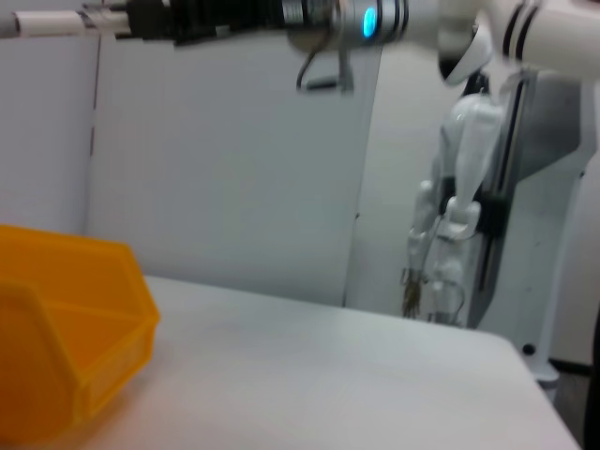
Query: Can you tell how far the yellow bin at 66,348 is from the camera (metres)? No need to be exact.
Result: 0.36 m
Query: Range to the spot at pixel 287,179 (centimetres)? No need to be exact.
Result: 82 cm
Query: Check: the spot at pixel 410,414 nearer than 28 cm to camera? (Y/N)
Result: N
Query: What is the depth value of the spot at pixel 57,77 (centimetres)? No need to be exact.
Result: 74 cm
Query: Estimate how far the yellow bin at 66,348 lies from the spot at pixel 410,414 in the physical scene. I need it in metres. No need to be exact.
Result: 0.30 m
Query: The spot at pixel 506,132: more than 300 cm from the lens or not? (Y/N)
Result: N
